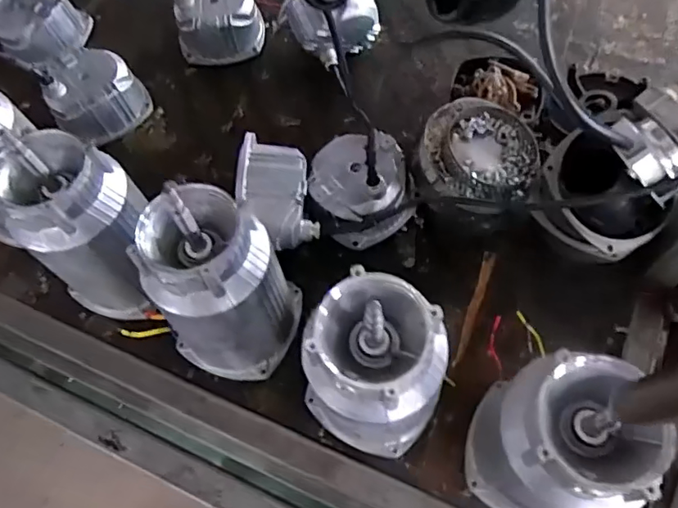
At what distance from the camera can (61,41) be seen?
0.854 meters

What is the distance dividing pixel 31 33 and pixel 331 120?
18.80 inches

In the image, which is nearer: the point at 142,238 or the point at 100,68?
the point at 142,238

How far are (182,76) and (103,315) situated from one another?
39.3 centimetres

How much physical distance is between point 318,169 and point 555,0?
50.0cm

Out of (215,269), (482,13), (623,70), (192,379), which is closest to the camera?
(482,13)

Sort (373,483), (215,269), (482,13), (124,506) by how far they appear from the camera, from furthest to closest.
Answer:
1. (124,506)
2. (373,483)
3. (215,269)
4. (482,13)

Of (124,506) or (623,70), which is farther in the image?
(124,506)

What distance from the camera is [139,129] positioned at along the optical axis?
0.811 meters

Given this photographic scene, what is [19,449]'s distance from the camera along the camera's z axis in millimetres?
1346

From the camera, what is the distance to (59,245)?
1.756ft

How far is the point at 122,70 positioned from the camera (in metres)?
0.778

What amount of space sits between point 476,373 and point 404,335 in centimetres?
20.1

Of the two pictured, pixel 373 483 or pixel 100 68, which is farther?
pixel 100 68

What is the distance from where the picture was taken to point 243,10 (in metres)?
0.819

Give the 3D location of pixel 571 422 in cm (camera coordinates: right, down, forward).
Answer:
(16.9, 12.3, 39.5)

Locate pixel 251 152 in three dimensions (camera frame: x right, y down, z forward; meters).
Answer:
(-0.098, -0.114, 0.618)

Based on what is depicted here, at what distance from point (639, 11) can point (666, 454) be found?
2.510ft

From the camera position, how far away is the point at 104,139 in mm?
802

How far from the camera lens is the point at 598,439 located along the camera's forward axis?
15.20 inches

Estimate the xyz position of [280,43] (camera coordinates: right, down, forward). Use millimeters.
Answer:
(-94, -337, 876)

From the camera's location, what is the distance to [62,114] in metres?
0.763

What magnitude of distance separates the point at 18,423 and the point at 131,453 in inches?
34.72
